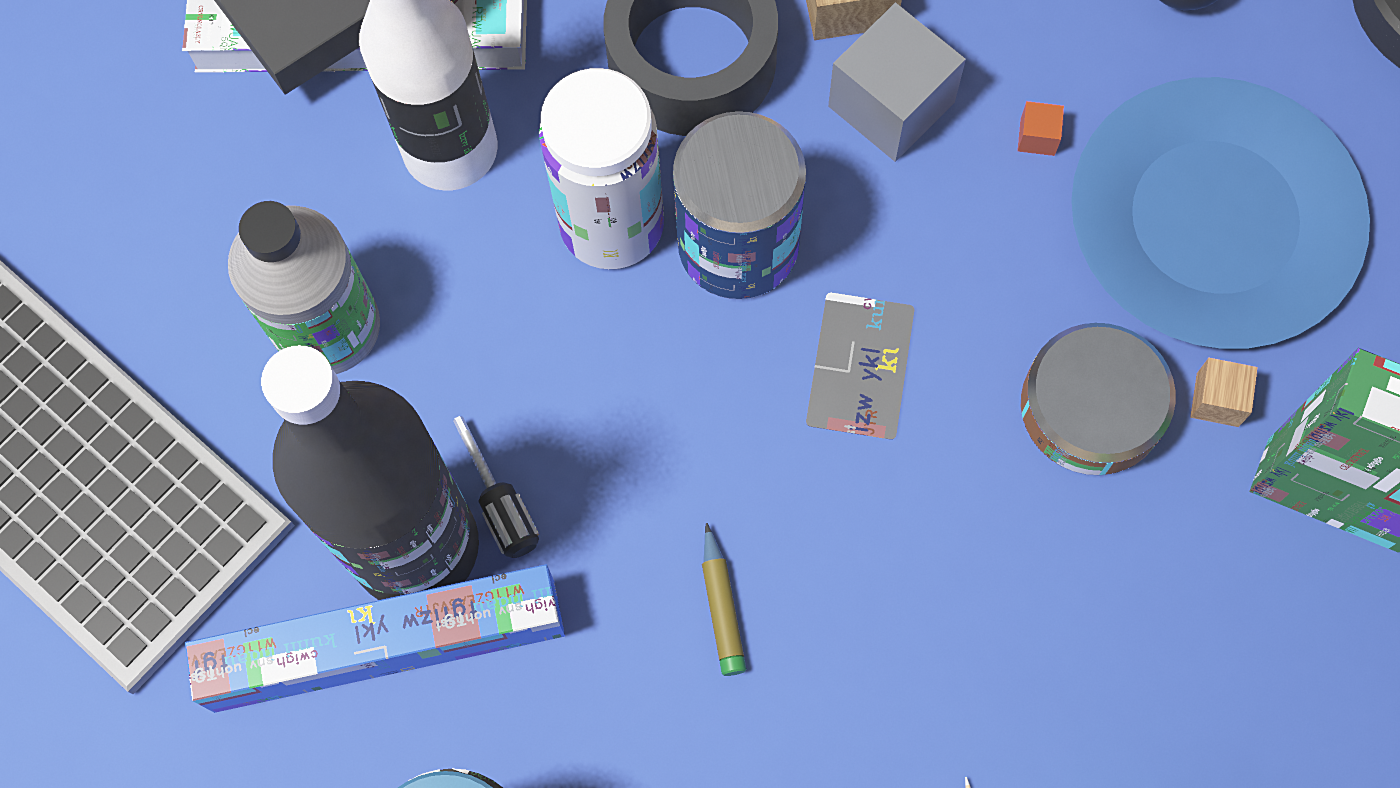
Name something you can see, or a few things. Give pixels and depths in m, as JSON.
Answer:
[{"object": "block", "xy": [895, 81], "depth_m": 1.080}, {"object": "bottle", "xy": [367, 478], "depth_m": 0.843}]

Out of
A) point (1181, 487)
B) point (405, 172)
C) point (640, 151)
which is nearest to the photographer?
point (640, 151)

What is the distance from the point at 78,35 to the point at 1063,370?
656 mm

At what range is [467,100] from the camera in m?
1.038

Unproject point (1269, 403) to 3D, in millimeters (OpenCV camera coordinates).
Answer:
(337, 6, 1073)

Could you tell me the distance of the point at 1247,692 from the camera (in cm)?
102.0

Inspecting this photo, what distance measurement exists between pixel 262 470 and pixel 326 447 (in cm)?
27.4

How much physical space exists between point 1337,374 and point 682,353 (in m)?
0.373

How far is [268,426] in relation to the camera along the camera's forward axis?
1.078 m

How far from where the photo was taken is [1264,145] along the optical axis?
1118mm

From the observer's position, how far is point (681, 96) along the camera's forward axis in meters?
1.088

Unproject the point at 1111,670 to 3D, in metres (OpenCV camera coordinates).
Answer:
(0.233, 0.157, 1.025)

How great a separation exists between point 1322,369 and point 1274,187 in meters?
0.118

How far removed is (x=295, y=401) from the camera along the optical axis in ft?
2.509

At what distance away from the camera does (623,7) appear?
110.8 cm

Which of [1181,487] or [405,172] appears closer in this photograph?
[1181,487]

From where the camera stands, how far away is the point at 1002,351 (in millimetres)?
1086

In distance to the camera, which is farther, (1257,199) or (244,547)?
(1257,199)
